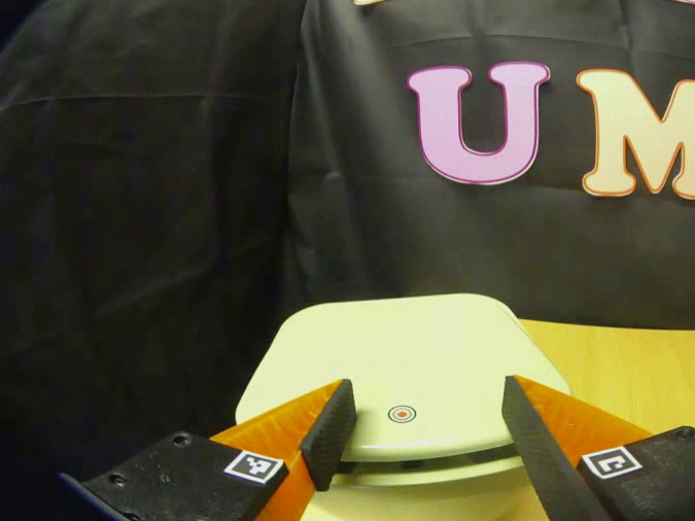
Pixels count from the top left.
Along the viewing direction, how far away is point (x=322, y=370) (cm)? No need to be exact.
about 21 centimetres
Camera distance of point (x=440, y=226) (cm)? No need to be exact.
about 70 centimetres
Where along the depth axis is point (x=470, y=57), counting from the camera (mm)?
about 507 millimetres
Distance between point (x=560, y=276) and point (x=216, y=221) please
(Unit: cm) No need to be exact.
about 74 centimetres
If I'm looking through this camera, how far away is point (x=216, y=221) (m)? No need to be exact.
about 0.63 metres
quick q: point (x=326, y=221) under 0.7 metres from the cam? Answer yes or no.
no
